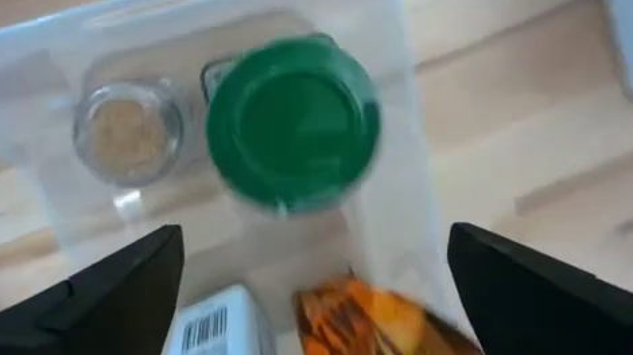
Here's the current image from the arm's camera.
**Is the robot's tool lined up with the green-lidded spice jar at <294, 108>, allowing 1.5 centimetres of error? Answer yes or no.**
No

